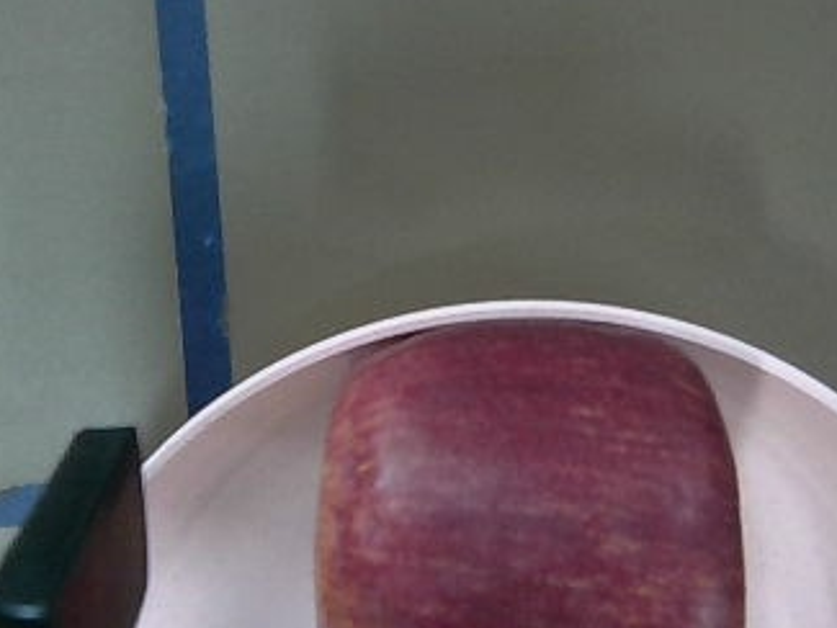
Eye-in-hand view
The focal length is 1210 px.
To drag the plate at (x=781, y=389) toward the centre of the photo, which way should it be pulled, left or right?
=> Left
Say someone nudges the plate at (x=781, y=389) straight away from the middle of the picture. Would it slide left or right?
=> Right
